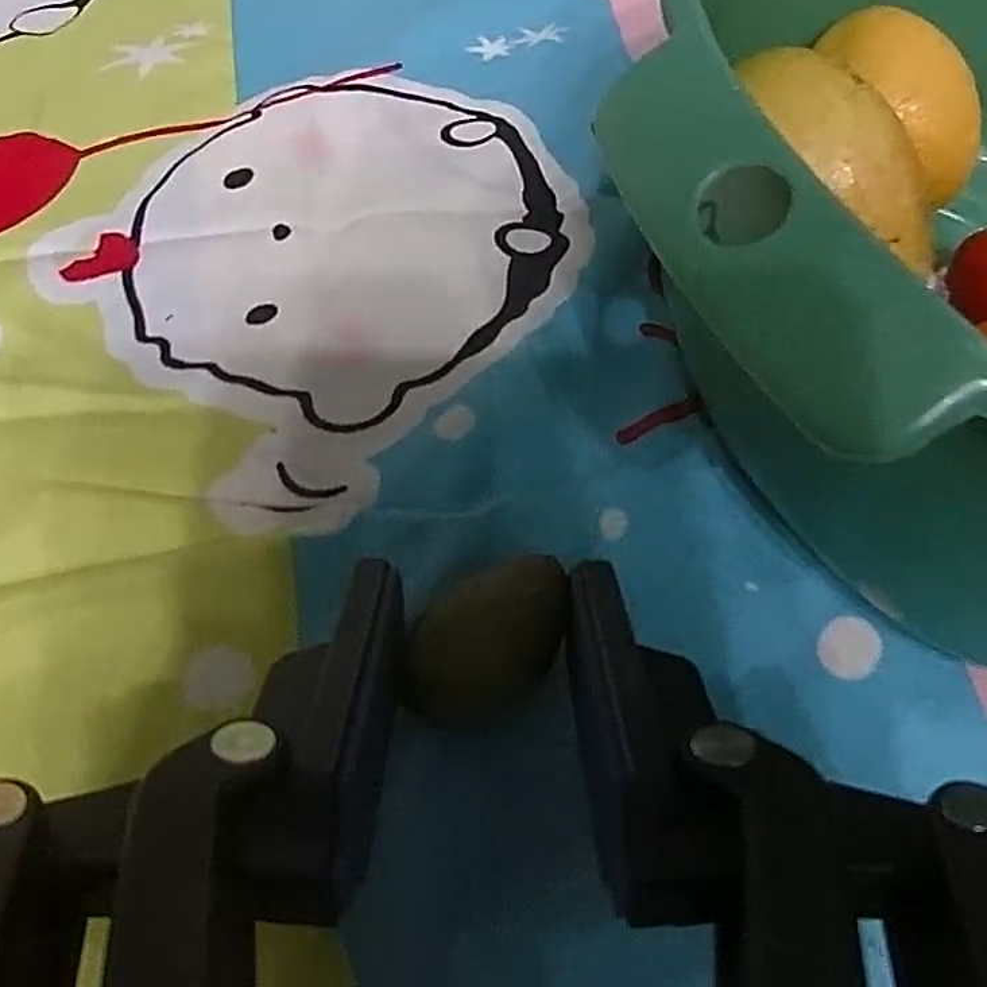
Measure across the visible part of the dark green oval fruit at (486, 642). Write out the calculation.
Real span ≈ 1.9 cm
Edges: (461, 578), (511, 703)
Apparent span = √((511 − 461)² + (703 − 578)²) = 135 px
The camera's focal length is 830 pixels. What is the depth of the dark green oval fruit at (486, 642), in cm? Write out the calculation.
Distance = focal length × real span ÷ apparent span = 830 × 1.9 ÷ 135 = 11.7 cm
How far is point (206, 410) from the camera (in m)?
0.145
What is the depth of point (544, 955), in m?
0.099
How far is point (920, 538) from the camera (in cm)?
10.7
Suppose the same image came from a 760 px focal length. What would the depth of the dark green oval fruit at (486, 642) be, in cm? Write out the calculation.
Distance = focal length × real span ÷ apparent span = 760 × 1.9 ÷ 135 = 10.7 cm
